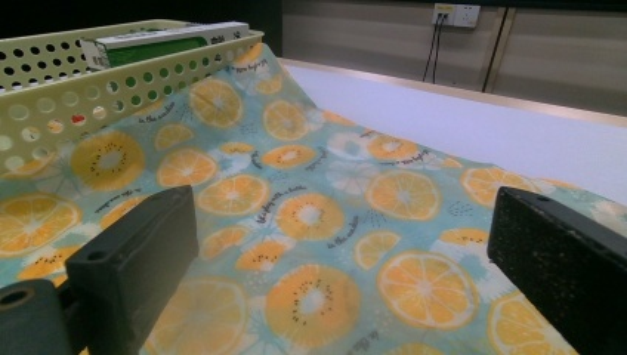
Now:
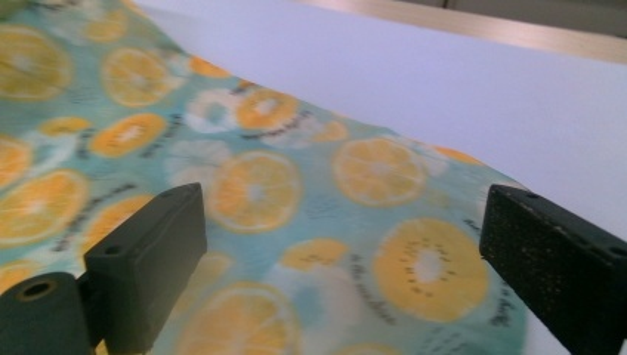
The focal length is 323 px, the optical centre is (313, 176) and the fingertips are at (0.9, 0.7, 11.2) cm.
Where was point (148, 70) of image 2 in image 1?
[293, 116]
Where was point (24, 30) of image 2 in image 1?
[222, 82]
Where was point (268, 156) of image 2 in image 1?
[409, 173]
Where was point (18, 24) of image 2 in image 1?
[217, 78]
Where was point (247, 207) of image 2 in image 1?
[401, 205]
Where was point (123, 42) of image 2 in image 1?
[279, 96]
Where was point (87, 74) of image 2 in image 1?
[253, 115]
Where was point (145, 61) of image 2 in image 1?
[292, 110]
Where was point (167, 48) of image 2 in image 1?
[307, 103]
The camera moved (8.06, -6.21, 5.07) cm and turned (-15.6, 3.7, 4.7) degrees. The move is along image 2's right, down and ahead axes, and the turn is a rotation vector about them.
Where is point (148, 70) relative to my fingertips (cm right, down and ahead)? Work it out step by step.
Same point in image 1: (293, 116)
Lens distortion: small
With the camera's turn undone = (293, 116) rotated by (15.6, -3.7, -4.7) degrees = (260, 20)
Shift in x = 260 − 148 = 112 px
Pixels from centre = 260 − 313 = -53 px
Depth = (focal length × move right − pixels from centre × move ahead) / shift = (323 × 8.06 − (-53) × 5.07) / 112 = (2603.38 − (-268.71)) / 112 = 2872.09 / 112 = 25.6 cm
Right of the camera ≈ -13.2 cm
Down from the camera ≈ -8.6 cm
Offset = (right, down, depth) − fingertips = (-13.2, -8.6, 25.6) − (0.9, 0.7, 11.2) = (-14.1, -9.3, 14.4) cm
Between the fingers? no
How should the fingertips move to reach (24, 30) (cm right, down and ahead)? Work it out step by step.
Same point in image 1: (222, 82)
Lens distortion: small
With the camera's turn undone = (222, 82) rotated by (15.6, -3.7, -4.7) degrees = (173, -18)
Shift in x = 173 − 24 = 149 px
Pixels from centre = 173 − 313 = -140 px
Depth = (focal length × move right − pixels from centre × move ahead) / shift = (323 × 8.06 − (-140) × 5.07) / 149 = (2603.38 − (-709.8)) / 149 = 3313.18 / 149 = 22.2 cm
Right of the camera ≈ -20.0 cm
Down from the camera ≈ -10.2 cm
Offset = (right, down, depth) − fingertips = (-20.0, -10.2, 22.2) − (0.9, 0.7, 11.2) = (-20.9, -10.9, 11.0) cm
Between the fingers? no
